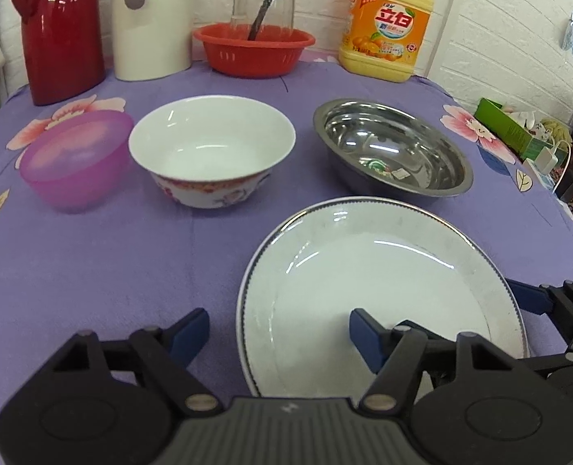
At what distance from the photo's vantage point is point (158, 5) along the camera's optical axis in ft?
0.983

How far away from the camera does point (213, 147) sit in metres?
0.241

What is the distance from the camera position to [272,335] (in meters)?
0.146

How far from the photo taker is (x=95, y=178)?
178mm

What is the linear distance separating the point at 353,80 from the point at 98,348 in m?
0.505

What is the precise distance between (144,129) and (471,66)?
2.621ft

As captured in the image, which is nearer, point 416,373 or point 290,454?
point 290,454

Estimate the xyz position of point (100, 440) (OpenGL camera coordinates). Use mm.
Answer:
(-37, -40, -40)

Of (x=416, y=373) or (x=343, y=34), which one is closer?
(x=416, y=373)

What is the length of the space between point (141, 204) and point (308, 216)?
0.126m

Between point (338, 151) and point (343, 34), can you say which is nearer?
point (338, 151)

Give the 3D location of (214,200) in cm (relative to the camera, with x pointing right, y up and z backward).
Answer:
(-4.5, 2.0, -18.7)

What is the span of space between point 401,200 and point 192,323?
0.168 meters

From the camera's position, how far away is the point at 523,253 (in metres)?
0.235

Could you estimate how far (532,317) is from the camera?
0.186 meters

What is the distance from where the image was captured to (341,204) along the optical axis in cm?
19.3

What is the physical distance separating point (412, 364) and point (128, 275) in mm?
165

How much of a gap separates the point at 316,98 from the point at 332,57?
0.759 feet

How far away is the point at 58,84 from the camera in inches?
12.52

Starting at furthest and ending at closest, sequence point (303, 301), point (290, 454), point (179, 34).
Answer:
point (179, 34) → point (303, 301) → point (290, 454)

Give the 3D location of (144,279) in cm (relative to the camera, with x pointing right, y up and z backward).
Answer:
(-8.7, -2.8, -17.1)

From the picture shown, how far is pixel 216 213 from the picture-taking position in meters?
0.214

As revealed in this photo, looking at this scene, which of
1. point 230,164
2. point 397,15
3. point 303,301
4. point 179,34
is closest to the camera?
point 303,301
